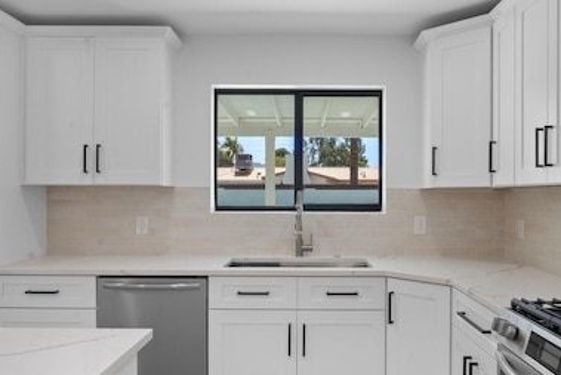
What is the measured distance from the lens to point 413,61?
3.41m

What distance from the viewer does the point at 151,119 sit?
10.5ft

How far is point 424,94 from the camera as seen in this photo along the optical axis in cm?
321

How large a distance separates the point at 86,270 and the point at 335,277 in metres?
1.42

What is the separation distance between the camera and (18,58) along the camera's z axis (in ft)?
10.5

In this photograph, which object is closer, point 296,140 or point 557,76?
point 557,76

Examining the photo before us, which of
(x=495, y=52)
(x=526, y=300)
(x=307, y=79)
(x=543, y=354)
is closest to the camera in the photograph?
(x=543, y=354)

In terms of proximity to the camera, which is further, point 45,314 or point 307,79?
point 307,79

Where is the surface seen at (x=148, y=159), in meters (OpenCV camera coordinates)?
(-0.83, -0.18, 3.20)

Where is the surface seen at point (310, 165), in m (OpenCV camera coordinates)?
(0.22, -0.16, 3.62)

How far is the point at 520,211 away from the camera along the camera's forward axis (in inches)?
121

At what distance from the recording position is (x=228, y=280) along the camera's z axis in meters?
2.88

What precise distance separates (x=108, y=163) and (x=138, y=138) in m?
0.24

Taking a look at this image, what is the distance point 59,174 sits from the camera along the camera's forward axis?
127 inches

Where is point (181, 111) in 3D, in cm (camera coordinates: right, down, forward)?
(-69, -53, 352)

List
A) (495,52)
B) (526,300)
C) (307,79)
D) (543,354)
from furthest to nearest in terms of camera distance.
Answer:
1. (307,79)
2. (495,52)
3. (526,300)
4. (543,354)

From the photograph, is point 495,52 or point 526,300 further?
point 495,52

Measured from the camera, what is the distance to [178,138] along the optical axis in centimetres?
353

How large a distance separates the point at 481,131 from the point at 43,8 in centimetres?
272

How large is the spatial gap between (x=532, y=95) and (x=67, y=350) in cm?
216

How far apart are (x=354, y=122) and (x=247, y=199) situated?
0.96 meters

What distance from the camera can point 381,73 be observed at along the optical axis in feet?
11.3

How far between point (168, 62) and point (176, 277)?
1406 mm
